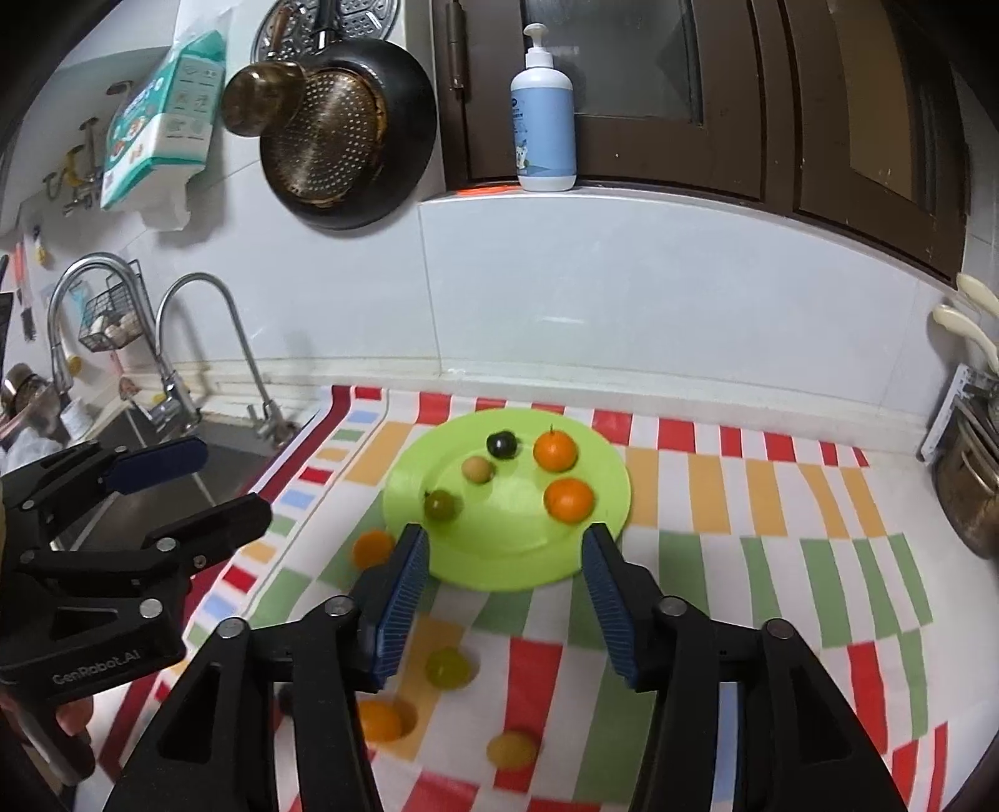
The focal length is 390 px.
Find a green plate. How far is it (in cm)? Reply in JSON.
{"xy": [501, 542], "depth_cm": 30.4}
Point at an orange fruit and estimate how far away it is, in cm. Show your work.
Location: (570, 500)
Opposite edges: (552, 516), (585, 483)
Apparent span = sqrt((585 - 552)^2 + (516 - 483)^2) = 47 px
Actual span: about 3.7 cm
Depth = focal length * actual span / apparent span = 390 * 3.7 / 47 = 30.7 cm
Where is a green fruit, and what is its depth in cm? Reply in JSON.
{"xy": [438, 503], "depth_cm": 31.3}
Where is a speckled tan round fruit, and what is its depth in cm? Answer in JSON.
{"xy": [511, 751], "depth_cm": 15.9}
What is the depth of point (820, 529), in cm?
27.2
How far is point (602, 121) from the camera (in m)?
0.300
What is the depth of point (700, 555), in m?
0.277
